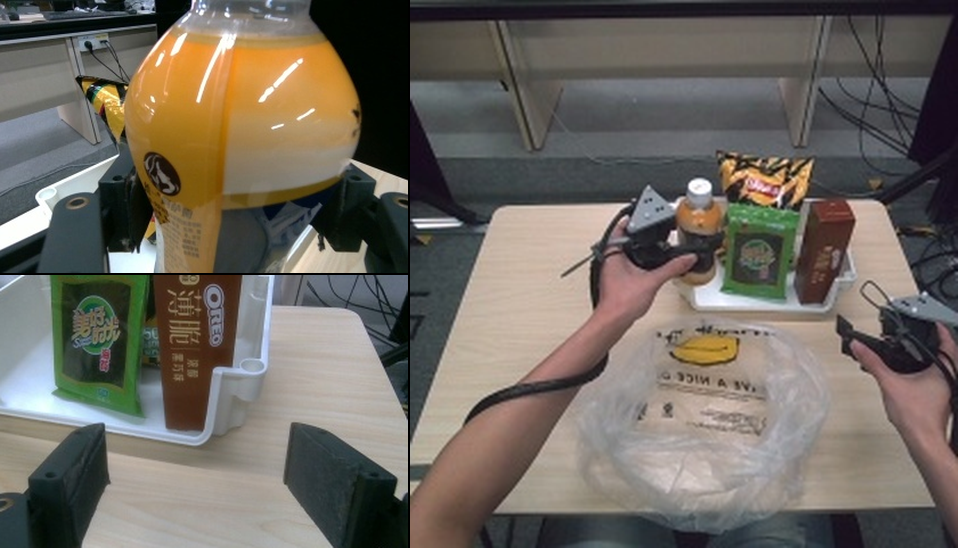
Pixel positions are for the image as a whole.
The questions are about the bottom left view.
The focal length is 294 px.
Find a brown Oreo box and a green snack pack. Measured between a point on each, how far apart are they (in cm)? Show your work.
Brown Oreo box: pixel (195, 341), depth ≈ 20.2 cm
Green snack pack: pixel (103, 335), depth ≈ 26.3 cm
Difference across the image ≈ 8.2 cm
Depth difference = 26.3 - 20.2 = 6.1 cm
Straight-line distance = sqrt(difference across the image^2 + depth difference^2) = sqrt(8.2^2 + 6.1^2) = 10.2 cm
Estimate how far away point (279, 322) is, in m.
0.396
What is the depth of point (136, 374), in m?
0.255
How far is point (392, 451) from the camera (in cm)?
24.2
